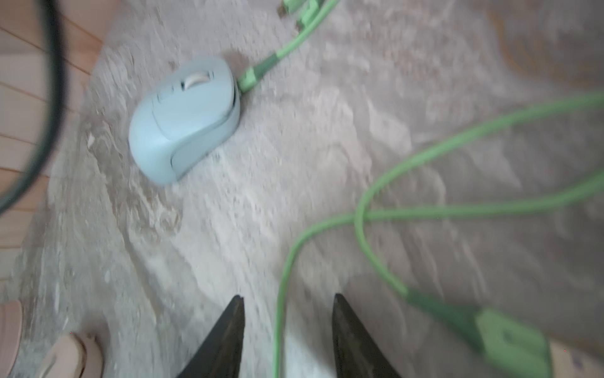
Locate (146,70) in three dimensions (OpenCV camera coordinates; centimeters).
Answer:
(-15.8, -11.9, 23.3)

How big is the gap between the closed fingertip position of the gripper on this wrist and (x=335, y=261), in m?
0.028

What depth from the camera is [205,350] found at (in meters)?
0.065

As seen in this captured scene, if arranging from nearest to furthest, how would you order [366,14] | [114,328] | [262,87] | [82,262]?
1. [366,14]
2. [262,87]
3. [114,328]
4. [82,262]

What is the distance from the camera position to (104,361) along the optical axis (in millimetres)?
177

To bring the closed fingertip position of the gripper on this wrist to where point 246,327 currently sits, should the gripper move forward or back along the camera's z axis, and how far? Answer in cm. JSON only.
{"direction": "forward", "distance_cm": 2.3}

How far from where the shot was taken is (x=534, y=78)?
79mm

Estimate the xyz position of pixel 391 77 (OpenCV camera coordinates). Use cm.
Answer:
(5.0, -5.0, 10.4)

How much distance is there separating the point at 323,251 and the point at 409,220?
0.135 feet

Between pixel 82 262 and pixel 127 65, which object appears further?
pixel 127 65

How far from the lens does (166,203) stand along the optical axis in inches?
6.80

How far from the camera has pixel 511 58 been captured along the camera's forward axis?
8.3 centimetres

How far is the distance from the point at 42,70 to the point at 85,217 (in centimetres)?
24.2

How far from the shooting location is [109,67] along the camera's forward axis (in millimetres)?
288

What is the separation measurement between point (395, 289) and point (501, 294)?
0.033 meters

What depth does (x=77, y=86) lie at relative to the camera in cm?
34.3

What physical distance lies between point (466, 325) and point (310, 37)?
0.504ft

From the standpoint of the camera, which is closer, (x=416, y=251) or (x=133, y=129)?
(x=416, y=251)

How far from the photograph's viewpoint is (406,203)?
91 millimetres

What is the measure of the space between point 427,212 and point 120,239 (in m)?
0.244

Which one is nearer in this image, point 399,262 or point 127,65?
point 399,262

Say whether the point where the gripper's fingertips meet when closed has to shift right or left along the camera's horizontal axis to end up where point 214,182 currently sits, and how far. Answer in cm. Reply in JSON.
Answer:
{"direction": "left", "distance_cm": 5.4}

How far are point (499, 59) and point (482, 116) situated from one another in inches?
0.90

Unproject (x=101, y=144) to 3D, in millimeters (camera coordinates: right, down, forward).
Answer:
(-231, -48, 258)

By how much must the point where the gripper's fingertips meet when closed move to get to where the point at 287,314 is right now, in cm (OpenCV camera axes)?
(-0.2, 1.1, 1.3)

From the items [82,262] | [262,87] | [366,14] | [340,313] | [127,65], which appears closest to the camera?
[340,313]

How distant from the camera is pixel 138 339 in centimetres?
16.1
